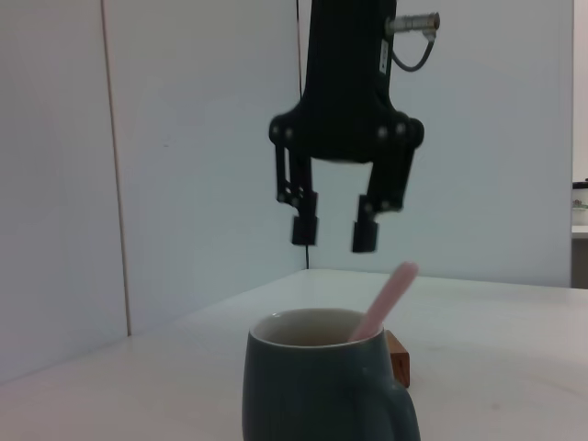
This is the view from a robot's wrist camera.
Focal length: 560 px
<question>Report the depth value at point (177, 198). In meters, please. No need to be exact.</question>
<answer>0.72</answer>
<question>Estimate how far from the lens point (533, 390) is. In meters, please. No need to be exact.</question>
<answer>0.47</answer>
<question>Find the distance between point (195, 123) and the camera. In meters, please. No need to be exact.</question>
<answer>0.75</answer>
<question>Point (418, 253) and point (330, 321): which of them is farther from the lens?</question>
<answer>point (418, 253)</answer>
